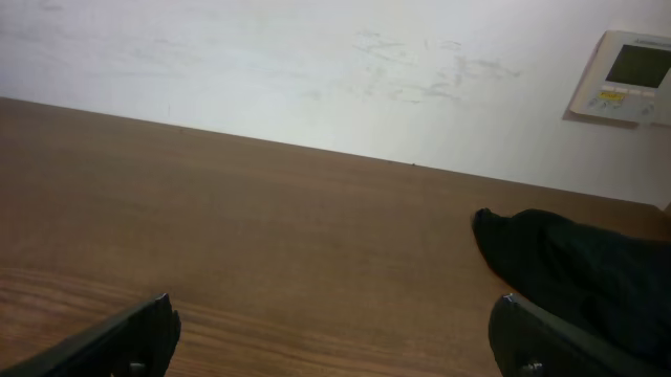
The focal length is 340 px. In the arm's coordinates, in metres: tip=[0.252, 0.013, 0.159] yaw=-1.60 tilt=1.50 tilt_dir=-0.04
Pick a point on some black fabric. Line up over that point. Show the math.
Black fabric: pixel (590, 272)
Going straight down, the gripper lands: below the image
Offset right in the image ≈ 0.312 m
Offset up in the image ≈ 0.224 m
Image right, in the arm's axes = (cos(yaw), sin(yaw)) = (cos(-1.60), sin(-1.60)) = (-0.029, -1.000)
Image up, in the arm's axes = (-sin(yaw), cos(yaw)) = (1.000, -0.029)
Move = offset right · image right + offset up · image up = 0.312 · (-0.029, -1.000) + 0.224 · (1.000, -0.029) = (0.215, -0.318) m
Target = tip + move = (0.252, 0.013) + (0.215, -0.318) = (0.467, -0.305) m
Length of the move = √(0.215² + (-0.318)²) = 0.384 m
Lined up to begin with (within 0.02 m)? 0.384 ≥ 0.02, so no
